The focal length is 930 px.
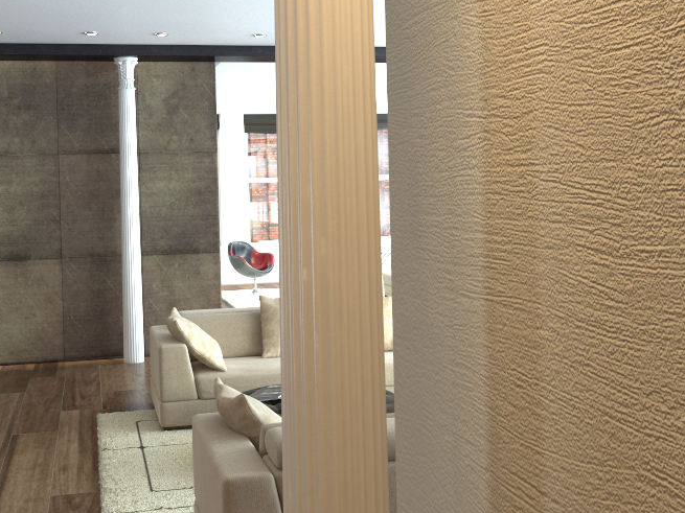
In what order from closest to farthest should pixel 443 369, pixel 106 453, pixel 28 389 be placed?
pixel 443 369 → pixel 106 453 → pixel 28 389

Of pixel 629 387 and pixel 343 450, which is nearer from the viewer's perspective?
pixel 629 387

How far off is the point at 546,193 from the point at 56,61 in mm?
8077

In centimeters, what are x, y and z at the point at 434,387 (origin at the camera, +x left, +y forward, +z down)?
(-18, 185, 26)

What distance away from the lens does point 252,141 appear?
16419mm

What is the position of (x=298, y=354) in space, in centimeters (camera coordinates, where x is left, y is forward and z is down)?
(7, 148, 16)

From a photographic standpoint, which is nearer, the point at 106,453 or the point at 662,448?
the point at 662,448

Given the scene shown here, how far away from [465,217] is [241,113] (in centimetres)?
1465

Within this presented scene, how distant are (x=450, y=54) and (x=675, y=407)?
823 mm

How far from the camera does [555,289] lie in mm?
1361

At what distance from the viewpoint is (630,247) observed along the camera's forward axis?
46.2 inches

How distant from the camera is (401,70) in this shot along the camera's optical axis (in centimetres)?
196

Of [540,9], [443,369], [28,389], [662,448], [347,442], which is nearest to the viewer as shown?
[662,448]

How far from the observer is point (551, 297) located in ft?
4.51

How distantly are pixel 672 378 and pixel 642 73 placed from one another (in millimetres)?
362

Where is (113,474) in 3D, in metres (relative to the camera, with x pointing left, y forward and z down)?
(1.28, 5.20, 1.22)

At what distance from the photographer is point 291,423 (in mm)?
1504

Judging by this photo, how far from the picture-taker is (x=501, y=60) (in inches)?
58.7

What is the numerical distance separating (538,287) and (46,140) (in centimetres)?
802

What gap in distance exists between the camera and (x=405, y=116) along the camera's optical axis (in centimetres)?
194

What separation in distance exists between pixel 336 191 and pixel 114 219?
25.6ft

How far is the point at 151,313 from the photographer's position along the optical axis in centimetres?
908

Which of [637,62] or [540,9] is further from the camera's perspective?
[540,9]
